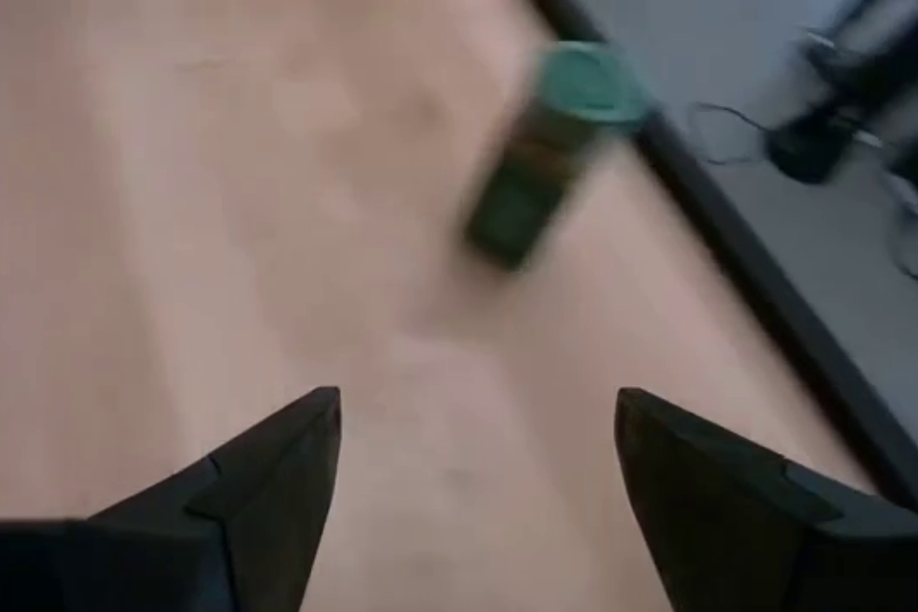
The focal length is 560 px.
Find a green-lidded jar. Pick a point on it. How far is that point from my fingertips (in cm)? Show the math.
Where the fingertips would meet: pixel (477, 408), depth ≈ 10.9 cm
Green-lidded jar: pixel (547, 155), depth ≈ 22.4 cm
Ahead = object depth − fingertip depth = 22.4 − 10.9 = 11.5 cm
Right of the fingertips ≈ 3.9 cm
Down from the fingertips ≈ -8.2 cm
Straight-line distance = √(ahead² + right² + down²) = √(11.5² + 3.9² + (-8.2)²) = 14.7 cm
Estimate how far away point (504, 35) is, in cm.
38.8
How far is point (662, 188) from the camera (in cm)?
34.8
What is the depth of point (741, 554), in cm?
7.0
